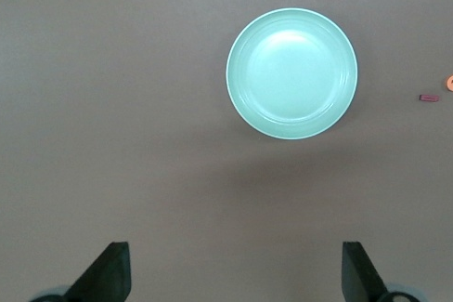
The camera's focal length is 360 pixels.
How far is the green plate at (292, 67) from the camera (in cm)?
54.3
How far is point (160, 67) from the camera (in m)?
0.572
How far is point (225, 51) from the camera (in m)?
0.562
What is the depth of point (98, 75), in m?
0.579
